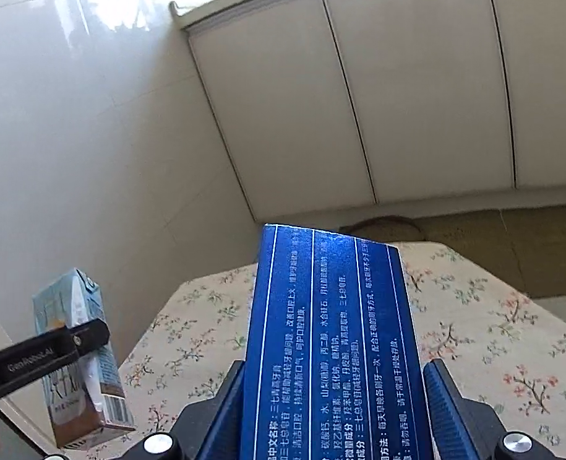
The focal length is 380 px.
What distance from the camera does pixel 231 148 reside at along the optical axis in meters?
1.126

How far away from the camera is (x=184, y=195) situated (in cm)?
94.0

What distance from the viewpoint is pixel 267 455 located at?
0.278 ft

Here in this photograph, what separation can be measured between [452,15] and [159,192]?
31.61 inches

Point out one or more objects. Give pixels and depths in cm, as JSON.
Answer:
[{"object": "long dark-blue box", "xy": [341, 425], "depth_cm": 9.1}, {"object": "brown mat", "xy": [563, 245], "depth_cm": 75.9}]

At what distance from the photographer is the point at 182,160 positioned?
94.3 centimetres

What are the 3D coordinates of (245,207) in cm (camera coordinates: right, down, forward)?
(-11.9, -7.3, 119.8)

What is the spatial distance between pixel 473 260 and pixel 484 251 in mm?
45

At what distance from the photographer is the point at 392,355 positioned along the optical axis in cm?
11.0

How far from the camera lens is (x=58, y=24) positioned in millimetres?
589

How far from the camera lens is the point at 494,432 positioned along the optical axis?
0.230 ft

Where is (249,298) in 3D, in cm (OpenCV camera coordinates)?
(-4.8, 9.4, 52.8)

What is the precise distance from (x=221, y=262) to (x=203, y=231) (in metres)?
0.108

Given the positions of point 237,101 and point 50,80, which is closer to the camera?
point 50,80

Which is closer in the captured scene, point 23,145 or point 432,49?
point 23,145

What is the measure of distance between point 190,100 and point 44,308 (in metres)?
0.855

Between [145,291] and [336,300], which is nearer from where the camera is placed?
[336,300]

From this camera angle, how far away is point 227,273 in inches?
24.26
